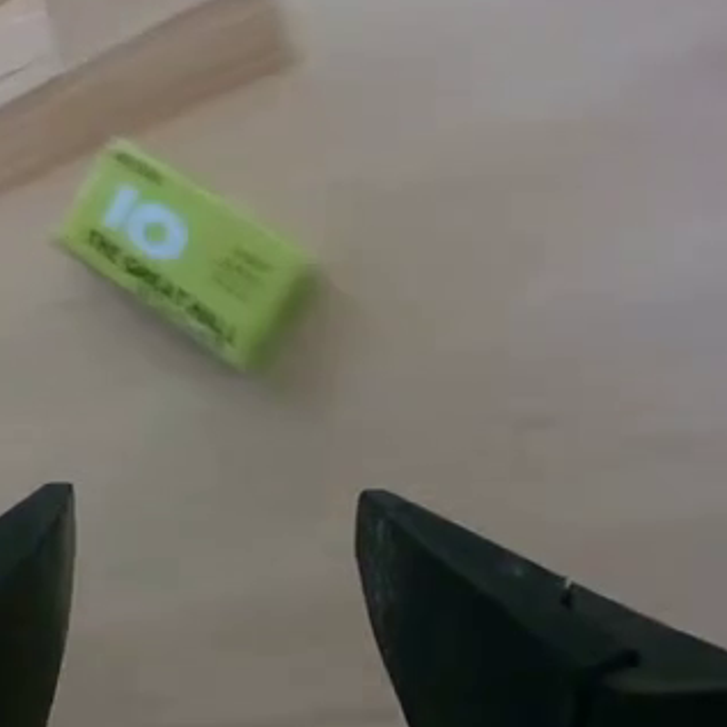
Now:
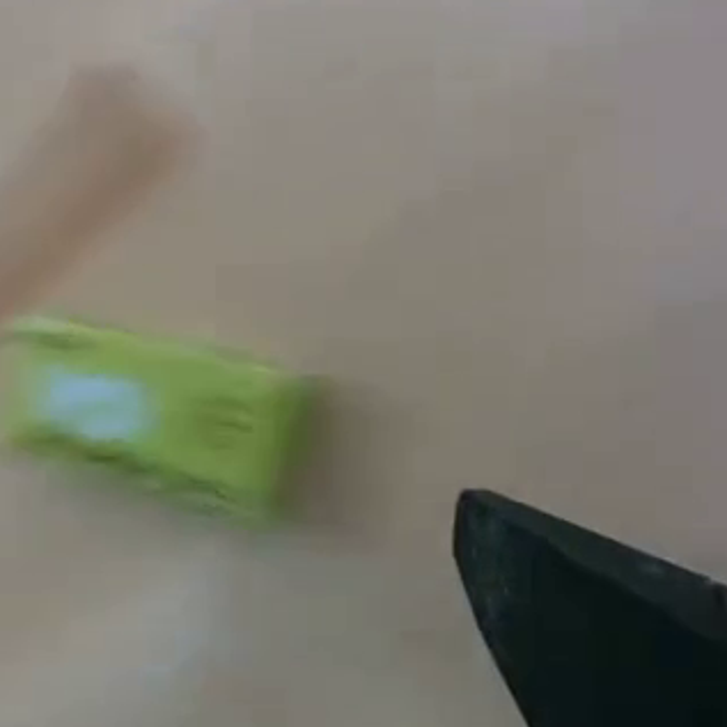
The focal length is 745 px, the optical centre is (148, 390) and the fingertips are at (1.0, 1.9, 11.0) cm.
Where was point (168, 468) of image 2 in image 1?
[187, 297]
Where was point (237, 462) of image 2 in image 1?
[242, 308]
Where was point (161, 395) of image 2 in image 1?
[203, 237]
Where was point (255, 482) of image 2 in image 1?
[251, 329]
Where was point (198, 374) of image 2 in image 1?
[237, 231]
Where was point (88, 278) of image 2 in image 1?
[184, 129]
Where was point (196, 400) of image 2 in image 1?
[229, 249]
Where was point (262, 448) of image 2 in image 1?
[265, 303]
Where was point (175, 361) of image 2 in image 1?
[223, 214]
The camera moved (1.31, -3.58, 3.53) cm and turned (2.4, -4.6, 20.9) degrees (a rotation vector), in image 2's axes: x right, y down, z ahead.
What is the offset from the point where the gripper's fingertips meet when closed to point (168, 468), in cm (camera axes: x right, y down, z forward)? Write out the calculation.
In image 1: (187, 297)
Lens distortion: small
Without the rotation = (187, 297) rotated by (-2.4, 4.6, -20.9) degrees = (215, 309)
Disparity in y = 309 − 468 = -159 px
Pixels from centre = 309 − 390 = -81 px
Depth = (focal length × move down − pixels from centre × move ahead) / disparity = (745 × (-3.58) − (-81) × 3.53) / (-159) = (-2667.1 − (-285.93)) / (-159) = -2381.17 / (-159) = 15.0 cm
Right of the camera = (x − centre x) × depth / focal length = (168 − 148) × 15.0 / 745 = 0.4 cm
Down from the camera = (y − centre y) × depth / focal length = (468 − 390) × 15.0 / 745 = 1.6 cm
Offset = (right, down, depth) − fingertips = (0.4, 1.6, 15.0) − (1.0, 1.9, 11.0) = (-0.6, -0.3, 4.0) cm
Would closing now pinch that exact spot? no
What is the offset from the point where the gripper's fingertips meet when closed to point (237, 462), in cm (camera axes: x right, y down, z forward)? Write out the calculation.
In image 1: (242, 308)
Lens distortion: small
Without the rotation = (242, 308) rotated by (-2.4, 4.6, -20.9) degrees = (271, 299)
Disparity in y = 299 − 462 = -163 px
Pixels from centre = 299 − 390 = -91 px
Depth = (focal length × move down − pixels from centre × move ahead) / disparity = (745 × (-3.58) − (-91) × 3.53) / (-163) = (-2667.1 − (-321.23)) / (-163) = -2345.87 / (-163) = 14.4 cm
Right of the camera = (x − centre x) × depth / focal length = (237 − 148) × 14.4 / 745 = 1.7 cm
Down from the camera = (y − centre y) × depth / focal length = (462 − 390) × 14.4 / 745 = 1.4 cm
Offset = (right, down, depth) − fingertips = (1.7, 1.4, 14.4) − (1.0, 1.9, 11.0) = (0.7, -0.5, 3.4) cm
Would closing now pinch that exact spot? no
